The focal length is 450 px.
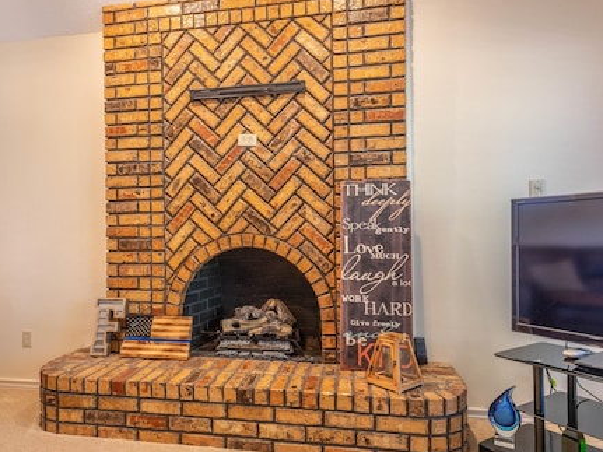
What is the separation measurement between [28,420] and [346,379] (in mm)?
1852

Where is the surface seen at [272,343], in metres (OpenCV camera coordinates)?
(-0.19, 0.74, 2.82)

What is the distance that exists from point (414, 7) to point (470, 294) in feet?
5.68

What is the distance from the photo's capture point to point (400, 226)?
249 centimetres

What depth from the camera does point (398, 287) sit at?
2.48 metres

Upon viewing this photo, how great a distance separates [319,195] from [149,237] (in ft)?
3.74

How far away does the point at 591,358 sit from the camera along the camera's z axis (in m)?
2.03

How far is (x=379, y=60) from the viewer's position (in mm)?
2698

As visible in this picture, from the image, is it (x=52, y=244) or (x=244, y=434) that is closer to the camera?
(x=244, y=434)

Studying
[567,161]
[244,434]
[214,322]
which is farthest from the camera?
[214,322]

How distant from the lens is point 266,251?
3.04 metres

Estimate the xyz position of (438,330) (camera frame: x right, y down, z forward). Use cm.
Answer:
(81, 63, 276)

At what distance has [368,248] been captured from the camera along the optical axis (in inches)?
99.2

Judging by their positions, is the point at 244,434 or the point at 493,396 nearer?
the point at 244,434

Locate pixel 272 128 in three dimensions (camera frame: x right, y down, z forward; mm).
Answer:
(-186, -597, 2792)

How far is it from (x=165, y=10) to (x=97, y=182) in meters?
1.21

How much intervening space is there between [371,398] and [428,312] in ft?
2.62

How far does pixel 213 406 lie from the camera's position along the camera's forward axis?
7.42 ft

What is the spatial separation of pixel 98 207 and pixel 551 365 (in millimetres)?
2764

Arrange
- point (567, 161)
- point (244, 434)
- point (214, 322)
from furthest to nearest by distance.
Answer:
point (214, 322) → point (567, 161) → point (244, 434)

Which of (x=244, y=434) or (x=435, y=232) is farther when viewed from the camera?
(x=435, y=232)

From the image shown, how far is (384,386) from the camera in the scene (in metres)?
2.24

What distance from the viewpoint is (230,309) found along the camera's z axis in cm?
327
